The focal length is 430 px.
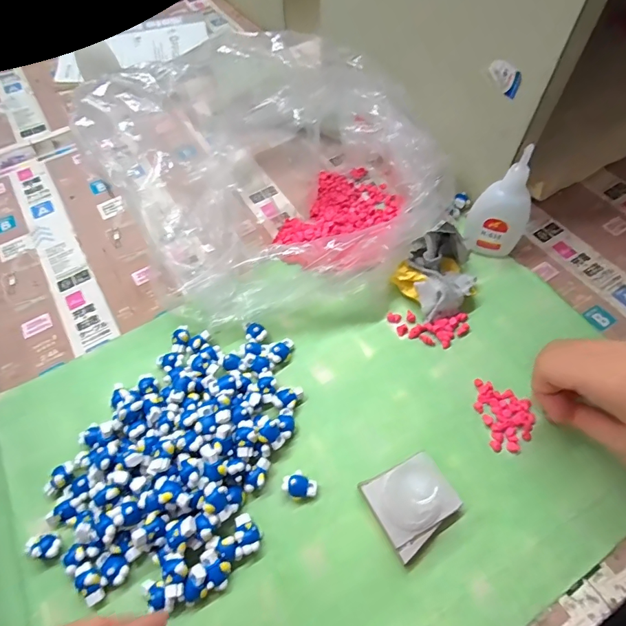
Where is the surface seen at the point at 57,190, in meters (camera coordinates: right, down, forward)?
(-0.261, -0.125, 0.436)

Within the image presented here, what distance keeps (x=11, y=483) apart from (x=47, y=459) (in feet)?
0.081

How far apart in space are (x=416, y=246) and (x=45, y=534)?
0.328 meters

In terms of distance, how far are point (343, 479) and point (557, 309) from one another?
216 millimetres

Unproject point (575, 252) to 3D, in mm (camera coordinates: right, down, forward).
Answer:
(230, -53, 374)

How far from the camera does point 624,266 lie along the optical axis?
36.2cm

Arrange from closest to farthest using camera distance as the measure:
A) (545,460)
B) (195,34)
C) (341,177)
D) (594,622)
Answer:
(594,622) < (545,460) < (341,177) < (195,34)

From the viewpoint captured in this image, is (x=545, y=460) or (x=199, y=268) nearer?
(x=545, y=460)

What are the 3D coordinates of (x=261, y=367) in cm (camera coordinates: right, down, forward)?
(-3.8, 4.0, 31.4)

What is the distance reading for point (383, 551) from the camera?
0.254m

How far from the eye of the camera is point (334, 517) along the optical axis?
0.265 metres

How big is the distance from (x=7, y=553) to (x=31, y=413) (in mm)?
90

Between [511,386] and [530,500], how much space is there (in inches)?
2.98

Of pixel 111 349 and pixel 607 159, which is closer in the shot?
pixel 111 349

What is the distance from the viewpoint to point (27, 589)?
0.253 meters

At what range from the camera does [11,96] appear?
0.526 metres

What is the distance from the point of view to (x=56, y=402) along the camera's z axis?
1.021 feet

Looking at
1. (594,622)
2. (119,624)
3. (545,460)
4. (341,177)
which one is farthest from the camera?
(341,177)

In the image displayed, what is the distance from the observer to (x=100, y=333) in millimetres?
345

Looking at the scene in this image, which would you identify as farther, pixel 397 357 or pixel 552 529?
pixel 397 357

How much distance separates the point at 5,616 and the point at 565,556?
32.7cm

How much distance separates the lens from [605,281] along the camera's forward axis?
355mm

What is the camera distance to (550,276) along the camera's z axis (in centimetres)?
36.0
